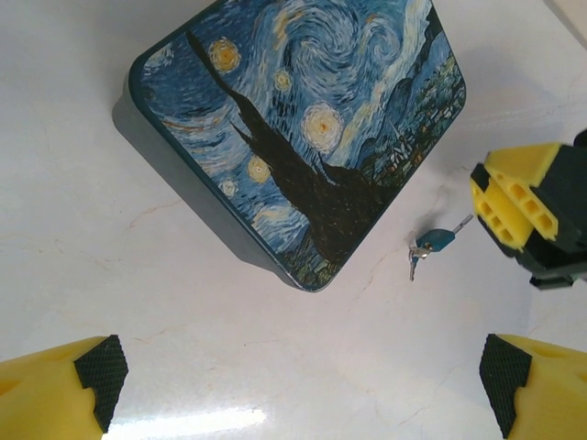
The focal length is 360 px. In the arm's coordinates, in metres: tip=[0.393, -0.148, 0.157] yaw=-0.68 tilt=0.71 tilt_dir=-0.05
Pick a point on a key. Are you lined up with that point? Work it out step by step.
Key: pixel (415, 261)
Where the gripper would land if it went straight down: (162, 270)
Offset right in the image: about 0.224 m
Offset up in the image: about -0.018 m, after correcting for the viewing angle (in raw pixels, the point is above the landing spot)
Image right, in the arm's axes = (cos(yaw), sin(yaw)) = (cos(-0.68), sin(-0.68)) = (0.778, -0.629)
Image up, in the arm's axes = (-sin(yaw), cos(yaw)) = (0.629, 0.778)
Move = offset right * image right + offset up * image up = 0.224 * (0.778, -0.629) + (-0.018) * (0.629, 0.778) = (0.163, -0.155) m
Target = tip + move = (0.393, -0.148) + (0.163, -0.155) = (0.556, -0.303) m
Distance to move = sqrt(0.163^2 + (-0.155)^2) = 0.225 m
Lined up (within 0.02 m)? 0.225 >= 0.02, so no
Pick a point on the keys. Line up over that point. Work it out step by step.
Keys: pixel (438, 241)
Where the gripper would land if it went straight down: (162, 270)
Offset right in the image: about 0.237 m
Offset up in the image: about 0.001 m
Image right, in the arm's axes = (cos(yaw), sin(yaw)) = (cos(-0.68), sin(-0.68)) = (0.778, -0.629)
Image up, in the arm's axes = (-sin(yaw), cos(yaw)) = (0.629, 0.778)
Move = offset right * image right + offset up * image up = 0.237 * (0.778, -0.629) + 0.001 * (0.629, 0.778) = (0.185, -0.148) m
Target = tip + move = (0.393, -0.148) + (0.185, -0.148) = (0.578, -0.296) m
Distance to move = sqrt(0.185^2 + (-0.148)^2) = 0.237 m
Lined up to begin with (within 0.02 m)? 0.237 >= 0.02, so no
